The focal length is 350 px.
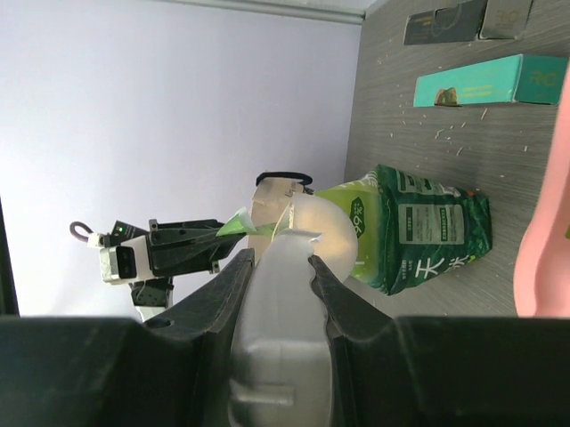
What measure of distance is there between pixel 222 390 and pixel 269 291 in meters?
0.03

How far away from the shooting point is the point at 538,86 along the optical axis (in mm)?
304

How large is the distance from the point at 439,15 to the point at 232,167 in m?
0.67

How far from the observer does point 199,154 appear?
0.97 metres

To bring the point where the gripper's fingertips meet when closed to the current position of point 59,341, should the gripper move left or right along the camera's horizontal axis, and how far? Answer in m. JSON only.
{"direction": "left", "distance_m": 0.019}

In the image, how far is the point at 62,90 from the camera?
0.88 metres

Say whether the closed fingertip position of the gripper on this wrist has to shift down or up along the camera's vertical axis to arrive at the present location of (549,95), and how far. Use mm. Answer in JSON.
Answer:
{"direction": "up", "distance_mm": 123}

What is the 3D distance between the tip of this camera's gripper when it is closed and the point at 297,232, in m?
0.02

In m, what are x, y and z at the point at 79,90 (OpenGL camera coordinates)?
(-0.528, 0.314, -0.883)

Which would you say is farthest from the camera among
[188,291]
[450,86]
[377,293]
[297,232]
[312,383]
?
[188,291]

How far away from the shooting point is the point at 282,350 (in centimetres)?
7.5

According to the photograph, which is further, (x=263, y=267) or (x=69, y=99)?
(x=69, y=99)

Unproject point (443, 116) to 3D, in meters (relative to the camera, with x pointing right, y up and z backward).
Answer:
(0.223, 0.139, -0.494)

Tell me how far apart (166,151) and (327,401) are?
3.179 feet

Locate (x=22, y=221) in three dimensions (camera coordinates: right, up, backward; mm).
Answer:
(-729, -22, -954)

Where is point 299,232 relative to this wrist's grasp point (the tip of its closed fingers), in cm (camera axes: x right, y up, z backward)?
(0.9, 0.9, -1.7)

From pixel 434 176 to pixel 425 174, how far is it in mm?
27

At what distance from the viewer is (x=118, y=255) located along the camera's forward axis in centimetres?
42.2

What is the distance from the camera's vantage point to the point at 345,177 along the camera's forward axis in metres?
0.95

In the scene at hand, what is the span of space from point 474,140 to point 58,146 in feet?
3.18

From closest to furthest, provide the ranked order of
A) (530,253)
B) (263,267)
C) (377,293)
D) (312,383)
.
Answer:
(312,383) → (263,267) → (530,253) → (377,293)

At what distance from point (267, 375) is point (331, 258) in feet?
0.36

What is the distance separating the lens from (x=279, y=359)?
2.91 inches

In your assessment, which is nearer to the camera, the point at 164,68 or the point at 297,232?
the point at 297,232

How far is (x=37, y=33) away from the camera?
83.2 centimetres

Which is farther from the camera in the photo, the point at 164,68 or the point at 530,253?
the point at 164,68

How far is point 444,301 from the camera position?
468 mm
